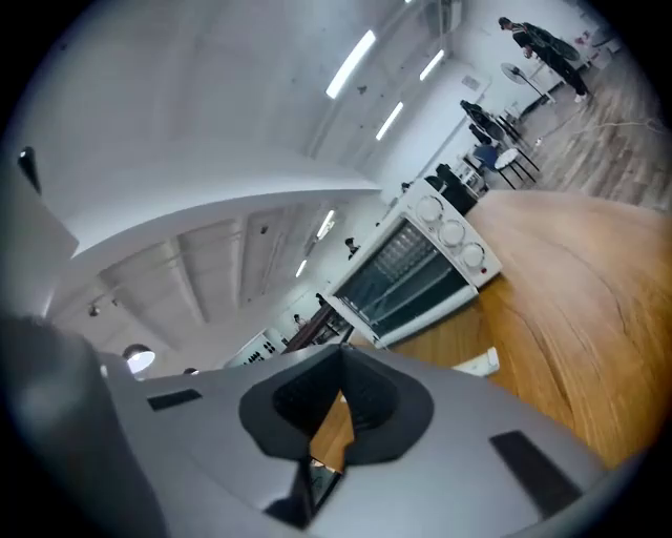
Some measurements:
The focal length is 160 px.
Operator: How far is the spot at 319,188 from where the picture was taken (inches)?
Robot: Roughly 82.5 in
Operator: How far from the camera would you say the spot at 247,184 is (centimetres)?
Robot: Roughly 131.8 cm
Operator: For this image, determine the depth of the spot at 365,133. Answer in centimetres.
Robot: Roughly 364.8 cm
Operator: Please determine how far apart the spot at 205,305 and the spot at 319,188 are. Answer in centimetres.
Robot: Roughly 459.4 cm
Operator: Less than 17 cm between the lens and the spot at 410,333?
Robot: No
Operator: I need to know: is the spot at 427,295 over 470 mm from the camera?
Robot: No
